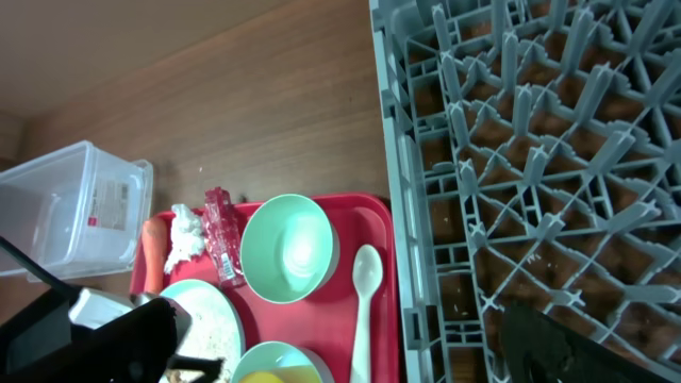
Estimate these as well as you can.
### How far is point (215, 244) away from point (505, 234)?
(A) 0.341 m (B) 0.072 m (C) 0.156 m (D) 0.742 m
A

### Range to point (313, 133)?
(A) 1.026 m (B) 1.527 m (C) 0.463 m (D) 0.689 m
C

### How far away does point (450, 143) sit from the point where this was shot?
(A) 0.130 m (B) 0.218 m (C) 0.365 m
C

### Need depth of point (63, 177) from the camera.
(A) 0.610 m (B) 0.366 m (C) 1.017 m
A

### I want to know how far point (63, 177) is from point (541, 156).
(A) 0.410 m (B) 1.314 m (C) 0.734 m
C

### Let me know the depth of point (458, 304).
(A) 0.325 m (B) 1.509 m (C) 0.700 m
A

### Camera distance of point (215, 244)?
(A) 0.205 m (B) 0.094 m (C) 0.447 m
C

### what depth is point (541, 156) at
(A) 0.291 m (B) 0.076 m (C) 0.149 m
A

